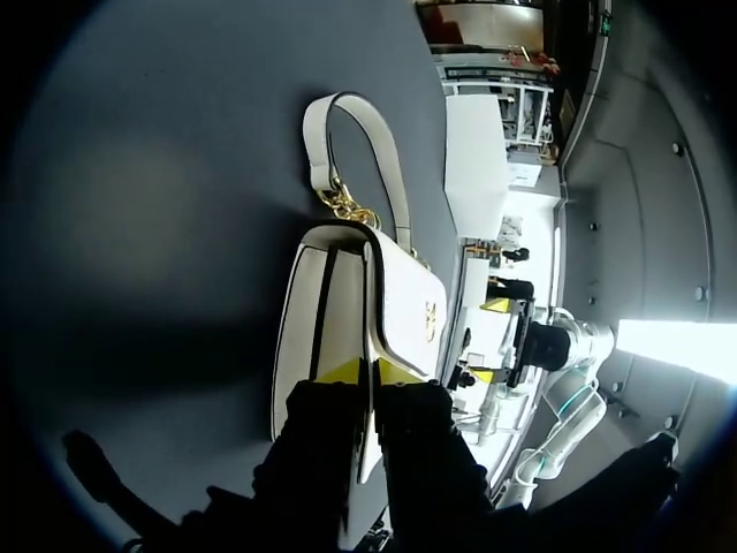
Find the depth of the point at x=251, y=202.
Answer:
10.1 cm
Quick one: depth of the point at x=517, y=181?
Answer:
395.5 cm
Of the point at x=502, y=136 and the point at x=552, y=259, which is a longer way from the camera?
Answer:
The point at x=552, y=259
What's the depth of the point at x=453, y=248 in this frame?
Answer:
73.5 cm
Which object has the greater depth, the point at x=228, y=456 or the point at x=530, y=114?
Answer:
The point at x=530, y=114
